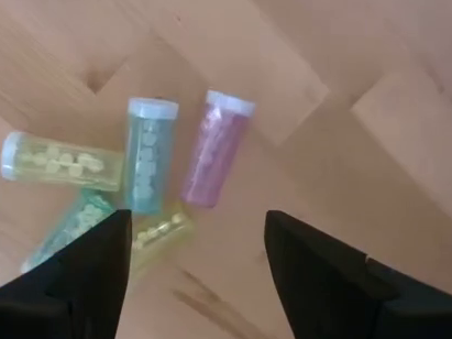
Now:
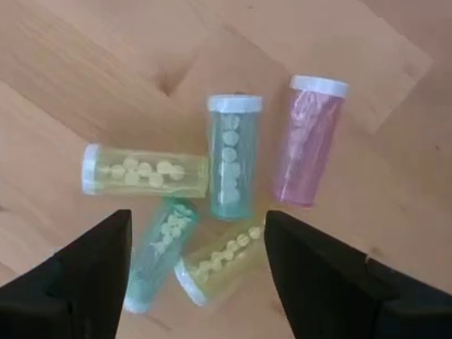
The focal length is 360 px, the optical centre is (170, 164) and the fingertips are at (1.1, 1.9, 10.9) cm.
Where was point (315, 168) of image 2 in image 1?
[219, 175]
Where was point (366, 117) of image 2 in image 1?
[271, 131]
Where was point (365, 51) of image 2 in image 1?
[275, 73]
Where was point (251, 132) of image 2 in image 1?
[166, 136]
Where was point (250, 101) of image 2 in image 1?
[165, 109]
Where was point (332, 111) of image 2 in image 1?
[238, 127]
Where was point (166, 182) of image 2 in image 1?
[84, 174]
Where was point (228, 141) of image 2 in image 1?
[145, 142]
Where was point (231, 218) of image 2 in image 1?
[143, 212]
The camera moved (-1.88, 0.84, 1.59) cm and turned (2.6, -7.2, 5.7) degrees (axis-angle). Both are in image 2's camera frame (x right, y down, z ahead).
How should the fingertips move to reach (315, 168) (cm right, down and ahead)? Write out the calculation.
Same point in image 1: (219, 175)
Lens distortion: small
Without the rotation = (219, 175) rotated by (-2.6, 7.2, -5.7) degrees = (268, 185)
Disparity in x = 268 − 315 = -47 px
Pixels from centre = 268 − 170 = 98 px
Depth = (focal length × move right − pixels from centre × move ahead) / disparity = (360 × (-1.88) − 98 × 1.59) / (-47) = (-676.8 − 155.82) / (-47) = -832.62 / (-47) = 17.7 cm
Right of the camera = (x − centre x) × depth / focal length = (315 − 170) × 17.7 / 360 = 7.1 cm
Down from the camera = (y − centre y) × depth / focal length = (168 − 164) × 17.7 / 360 = 0.2 cm
From the fingertips = (right, down, depth) − fingertips = (7.1, 0.2, 17.7) − (1.1, 1.9, 10.9) = (6.0, -1.7, 6.8) cm
Between the fingers? no
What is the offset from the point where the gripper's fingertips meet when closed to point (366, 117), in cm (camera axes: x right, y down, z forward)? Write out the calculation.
Same point in image 1: (271, 131)
Lens distortion: small
Without the rotation = (271, 131) rotated by (-2.6, 7.2, -5.7) degrees = (318, 134)
Disparity in x = 318 − 366 = -48 px
Pixels from centre = 318 − 170 = 148 px
Depth = (focal length × move right − pixels from centre × move ahead) / disparity = (360 × (-1.88) − 148 × 1.59) / (-48) = (-676.8 − 235.32) / (-48) = -912.12 / (-48) = 19.0 cm
Right of the camera ≈ 10.5 cm
Down from the camera ≈ -2.5 cm
From the fingertips = (right, down, depth) − fingertips = (10.5, -2.5, 19.0) − (1.1, 1.9, 10.9) = (9.4, -4.4, 8.1) cm
Between the fingers? no
